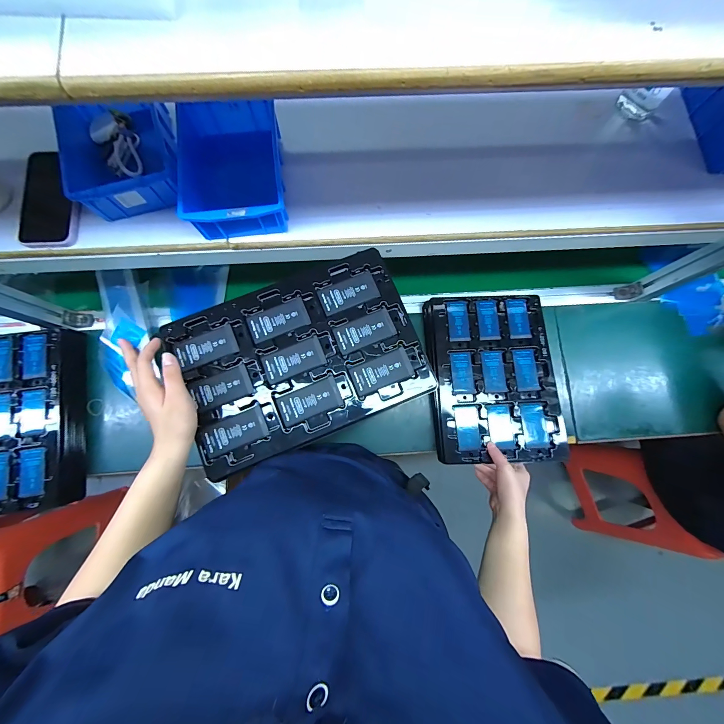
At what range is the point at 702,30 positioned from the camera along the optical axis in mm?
241

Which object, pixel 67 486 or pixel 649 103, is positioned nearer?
pixel 649 103

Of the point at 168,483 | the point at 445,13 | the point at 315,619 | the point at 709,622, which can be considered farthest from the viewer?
the point at 709,622

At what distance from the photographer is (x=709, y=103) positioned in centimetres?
48.8

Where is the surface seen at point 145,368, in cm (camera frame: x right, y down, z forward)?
(-26.9, 0.8, 38.7)

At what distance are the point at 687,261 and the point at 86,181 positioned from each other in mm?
1005

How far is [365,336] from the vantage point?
0.449m

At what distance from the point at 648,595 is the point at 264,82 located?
2029 mm

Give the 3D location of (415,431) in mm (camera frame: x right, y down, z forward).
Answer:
(110, 142, 643)

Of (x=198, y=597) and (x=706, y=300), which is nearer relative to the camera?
(x=198, y=597)

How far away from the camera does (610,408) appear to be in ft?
2.143

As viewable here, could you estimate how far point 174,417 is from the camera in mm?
382

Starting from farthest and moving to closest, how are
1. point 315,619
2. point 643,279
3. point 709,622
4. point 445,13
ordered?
point 709,622, point 643,279, point 445,13, point 315,619

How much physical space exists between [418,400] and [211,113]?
587 mm

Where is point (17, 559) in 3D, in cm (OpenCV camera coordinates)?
(-95.6, 54.9, 86.6)

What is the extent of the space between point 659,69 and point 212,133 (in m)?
0.528

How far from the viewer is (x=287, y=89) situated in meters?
0.204

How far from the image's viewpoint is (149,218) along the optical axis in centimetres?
51.4

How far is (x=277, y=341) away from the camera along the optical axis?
0.443 meters

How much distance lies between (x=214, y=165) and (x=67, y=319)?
46.4 cm

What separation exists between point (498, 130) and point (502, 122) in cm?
1.2

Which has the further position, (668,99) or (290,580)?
(668,99)

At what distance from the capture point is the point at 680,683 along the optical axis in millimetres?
1143
